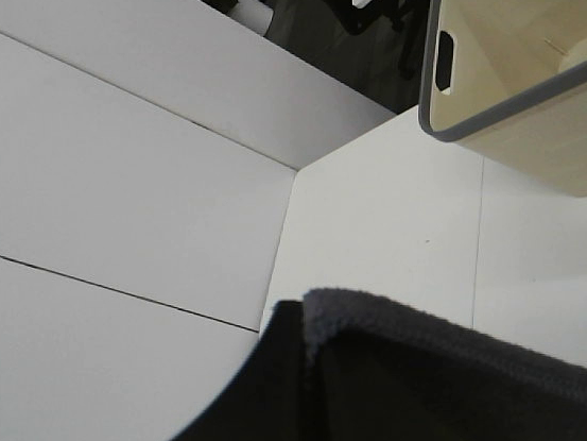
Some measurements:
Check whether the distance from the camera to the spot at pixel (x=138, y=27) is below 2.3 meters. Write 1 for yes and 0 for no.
1
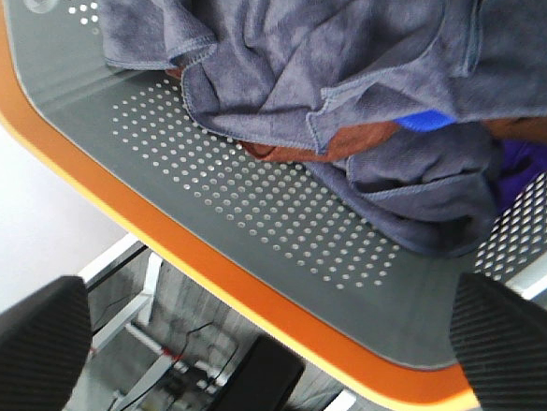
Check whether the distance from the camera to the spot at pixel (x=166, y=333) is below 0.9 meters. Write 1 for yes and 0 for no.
0
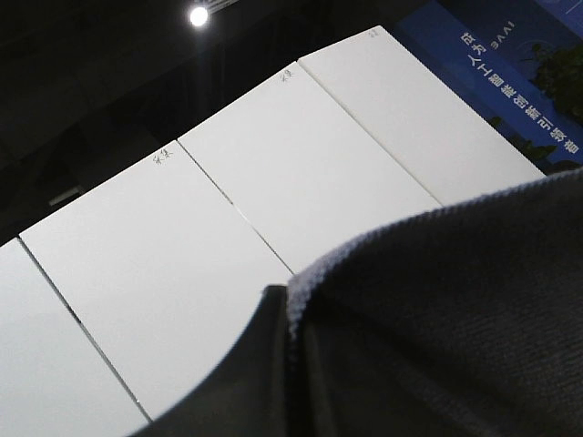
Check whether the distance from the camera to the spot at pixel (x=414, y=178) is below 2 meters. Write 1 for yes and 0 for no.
1
